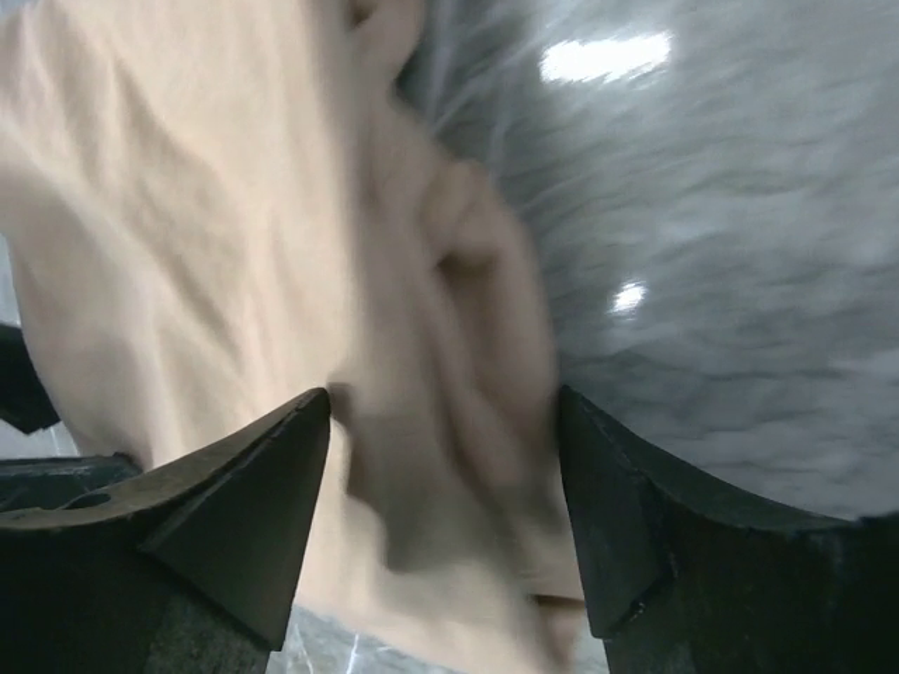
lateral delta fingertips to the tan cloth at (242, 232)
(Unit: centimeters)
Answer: 5 to the left
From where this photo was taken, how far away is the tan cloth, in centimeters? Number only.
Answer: 15
